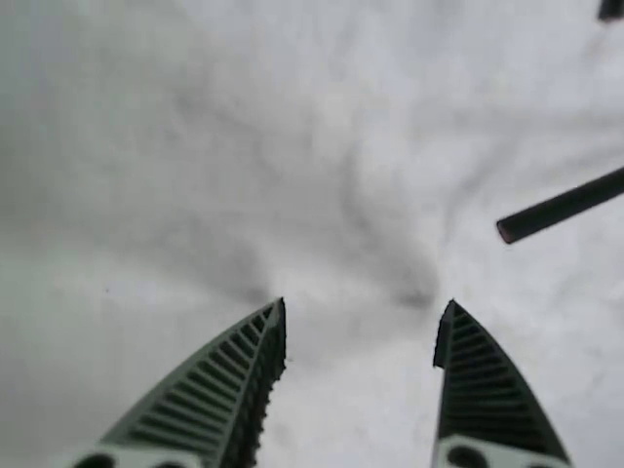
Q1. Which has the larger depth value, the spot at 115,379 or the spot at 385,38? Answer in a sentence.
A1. Depth comparison of the spot at 115,379 and the spot at 385,38: the farther is the spot at 115,379.

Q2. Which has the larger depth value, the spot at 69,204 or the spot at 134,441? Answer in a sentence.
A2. Depth comparison of the spot at 69,204 and the spot at 134,441: the farther is the spot at 69,204.

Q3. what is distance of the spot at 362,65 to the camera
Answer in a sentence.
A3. In this image, the depth of the spot at 362,65 is roughly 0.095 metres.

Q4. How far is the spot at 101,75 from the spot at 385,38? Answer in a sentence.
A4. Going straight from the spot at 101,75 to the spot at 385,38 covers 0.061 metres.

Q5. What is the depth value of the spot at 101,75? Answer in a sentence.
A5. Along the camera's viewing axis, the spot at 101,75 is 0.095 metres out.

